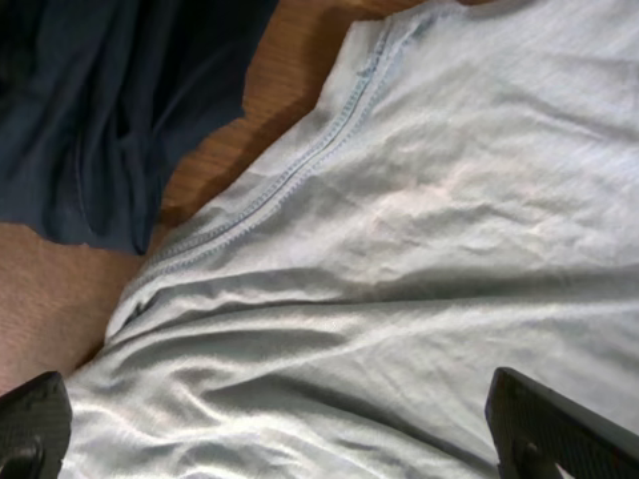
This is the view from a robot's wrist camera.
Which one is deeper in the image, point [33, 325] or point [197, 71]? Point [33, 325].
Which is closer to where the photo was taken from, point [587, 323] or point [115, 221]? Point [115, 221].
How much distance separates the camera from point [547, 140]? 20.5 centimeters.
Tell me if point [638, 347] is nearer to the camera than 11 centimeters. No.
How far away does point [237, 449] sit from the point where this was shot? 22.3 centimeters.
